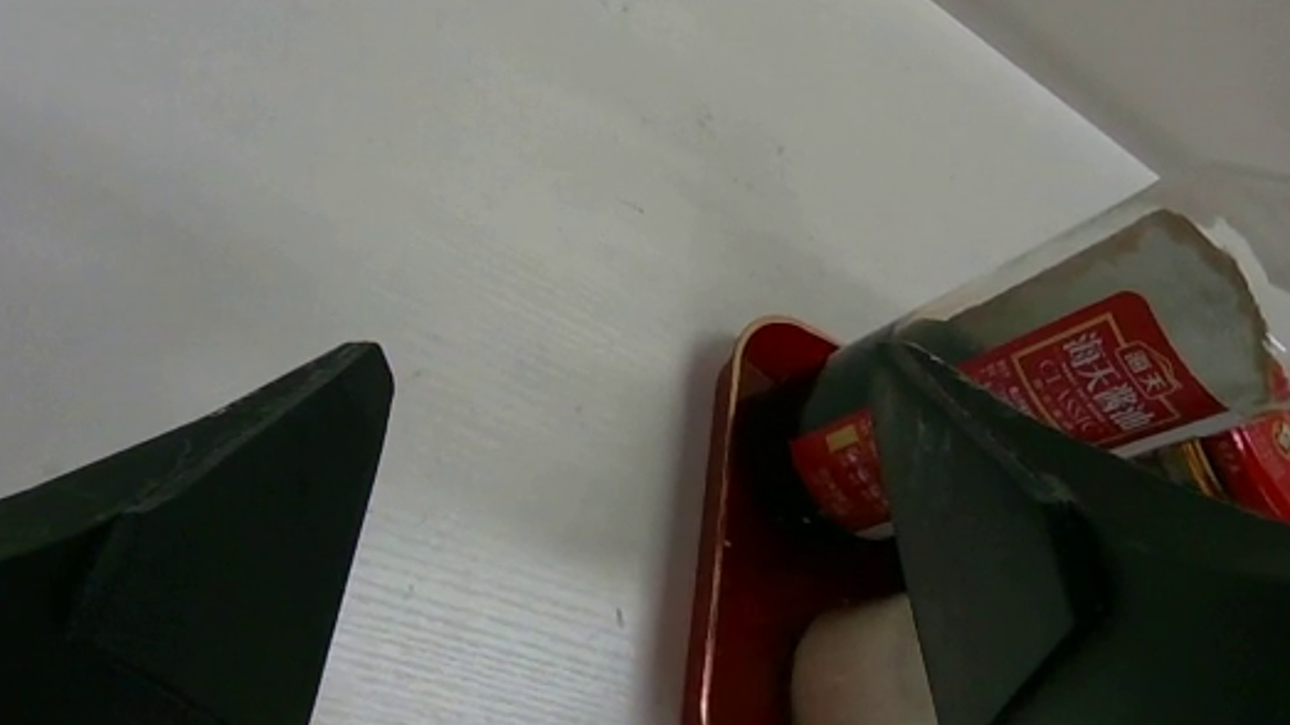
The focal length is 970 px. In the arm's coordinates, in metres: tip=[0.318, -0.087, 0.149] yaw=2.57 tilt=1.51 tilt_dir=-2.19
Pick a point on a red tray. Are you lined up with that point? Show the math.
Red tray: at (763, 583)
Where the gripper would land if lowered vertically: (317, 578)
Gap right in the image ≈ 0.142 m
Gap up in the image ≈ 0.021 m
Image right, in the arm's axes = (cos(yaw), sin(yaw)) = (cos(2.57), sin(2.57)) = (-0.841, 0.541)
Image up, in the arm's axes = (-sin(yaw), cos(yaw)) = (-0.541, -0.841)
Move = gap right * image right + gap up * image up = 0.142 * (-0.841, 0.541) + 0.021 * (-0.541, -0.841) = (-0.131, 0.059) m
New position = tip + move = (0.318, -0.087) + (-0.131, 0.059) = (0.187, -0.028) m
Distance to move = sqrt((-0.131)^2 + 0.059^2) = 0.144 m
Lined up (within 0.02 m)? 0.144 >= 0.02, so no
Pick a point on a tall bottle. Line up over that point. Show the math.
Tall bottle: at (1212, 304)
Where the gripper would land if lowered vertically: (317, 578)
Gap right in the image ≈ 0.138 m
Gap up in the image ≈ 0.045 m
Image right, in the arm's axes = (cos(yaw), sin(yaw)) = (cos(2.57), sin(2.57)) = (-0.841, 0.541)
Image up, in the arm's axes = (-sin(yaw), cos(yaw)) = (-0.541, -0.841)
Move = gap right * image right + gap up * image up = 0.138 * (-0.841, 0.541) + 0.045 * (-0.541, -0.841) = (-0.140, 0.037) m
New position = tip + move = (0.318, -0.087) + (-0.140, 0.037) = (0.178, -0.050) m
Distance to move = sqrt((-0.140)^2 + 0.037^2) = 0.145 m
Lined up already (within 0.02 m)? 0.145 >= 0.02, so no
